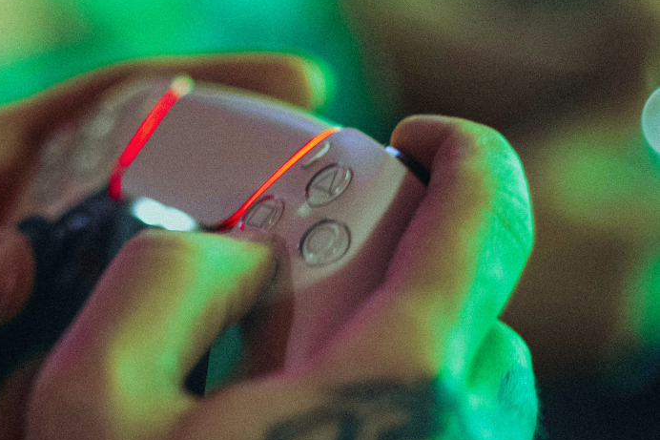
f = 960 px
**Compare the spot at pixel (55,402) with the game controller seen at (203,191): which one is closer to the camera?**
The nearer one is the spot at pixel (55,402).

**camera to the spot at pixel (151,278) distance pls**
About 165 millimeters from the camera.

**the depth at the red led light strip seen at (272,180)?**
It's 210 millimeters away.

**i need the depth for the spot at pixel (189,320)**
I'd say 164 millimeters.

